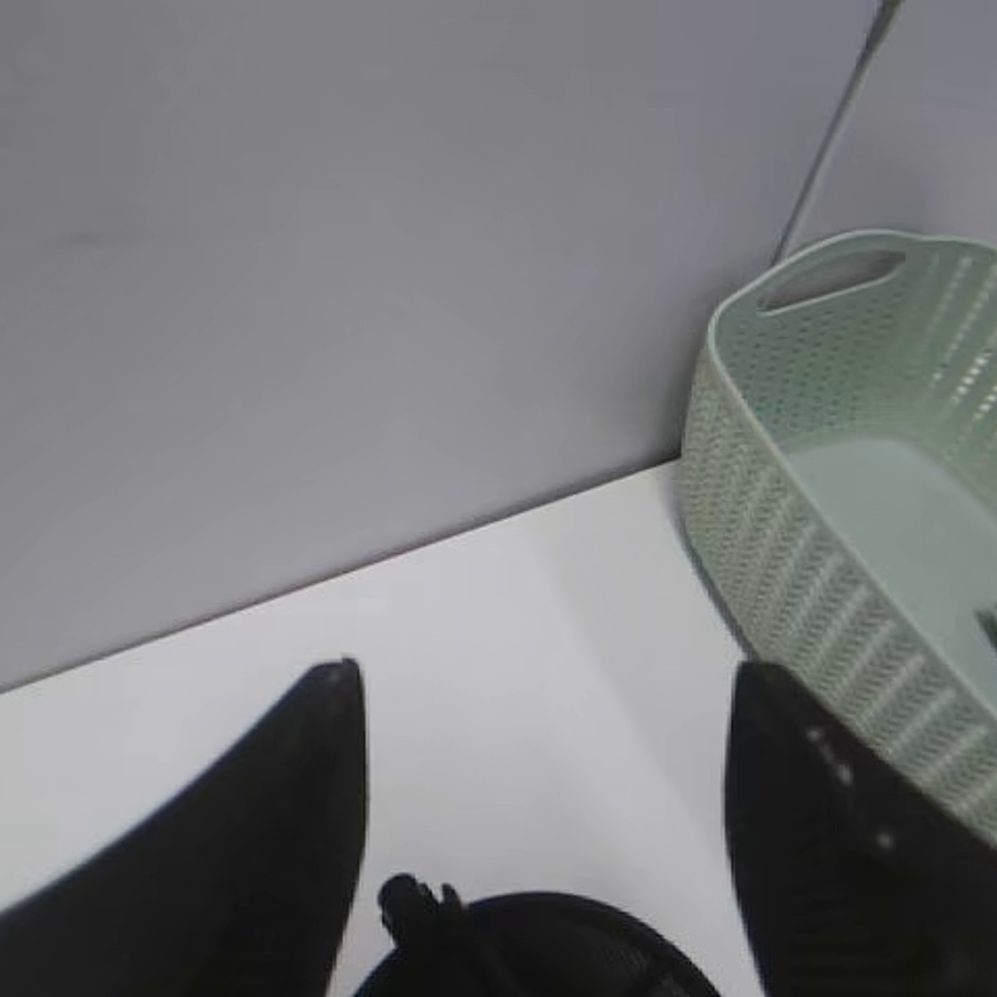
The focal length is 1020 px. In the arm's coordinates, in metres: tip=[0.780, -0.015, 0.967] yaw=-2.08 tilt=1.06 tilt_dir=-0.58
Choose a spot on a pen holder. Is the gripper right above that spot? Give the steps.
Pen holder: at (545, 958)
Spot straight below the gripper: (466, 951)
Offset right in the picture ≈ 0.016 m
Offset up in the picture ≈ 0.002 m
Picture right, in the arm's axes = (cos(yaw), sin(yaw)) = (cos(-2.08), sin(-2.08)) = (-0.487, -0.873)
Picture up, in the arm's axes = (-sin(yaw), cos(yaw)) = (0.873, -0.487)
Move = offset right × picture right + offset up × picture up = 0.016 × (-0.487, -0.873) + 0.002 × (0.873, -0.487) = (-0.006, -0.015) m
Goal = tip + move = (0.780, -0.015) + (-0.006, -0.015) = (0.774, -0.030) m
Length of the move = √((-0.006)² + (-0.015)²) = 0.016 m
Lined up (within 0.02 m)? 0.016 < 0.02, so yes
